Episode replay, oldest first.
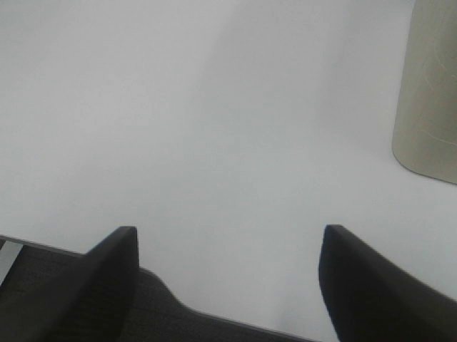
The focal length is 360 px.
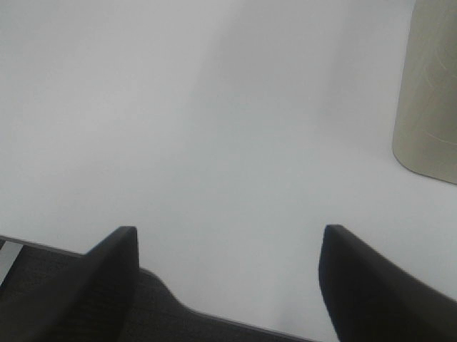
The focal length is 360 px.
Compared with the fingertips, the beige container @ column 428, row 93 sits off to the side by 16.8 cm right.
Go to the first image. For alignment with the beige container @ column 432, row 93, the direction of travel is right.
